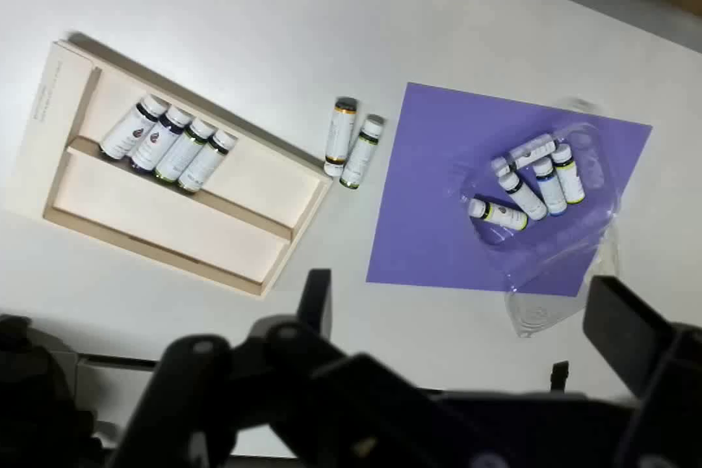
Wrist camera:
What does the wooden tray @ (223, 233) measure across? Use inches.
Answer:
I'd say 7.5 in.
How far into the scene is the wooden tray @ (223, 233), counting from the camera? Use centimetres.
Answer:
About 55.9 cm from the camera.
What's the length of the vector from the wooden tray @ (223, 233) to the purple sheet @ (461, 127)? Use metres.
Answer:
0.304 m
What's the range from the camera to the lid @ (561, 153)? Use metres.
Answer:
0.576 m, roughly.
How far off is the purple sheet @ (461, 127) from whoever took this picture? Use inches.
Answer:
Roughly 22.0 in.
